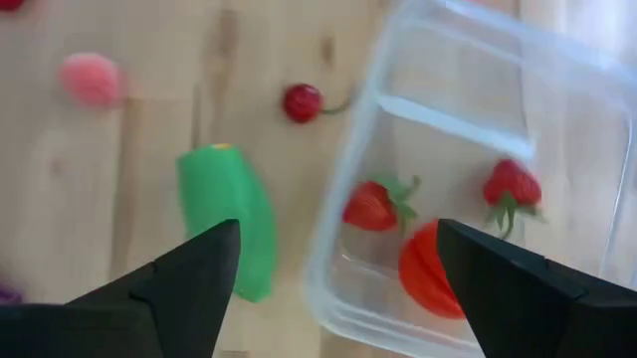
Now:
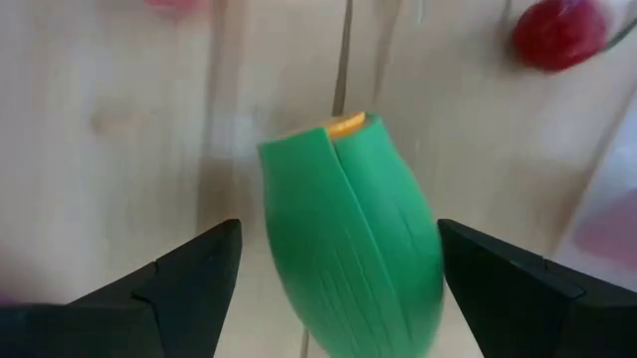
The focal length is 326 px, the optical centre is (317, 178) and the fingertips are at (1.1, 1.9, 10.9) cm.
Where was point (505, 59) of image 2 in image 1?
[281, 119]
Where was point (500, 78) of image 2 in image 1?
[279, 128]
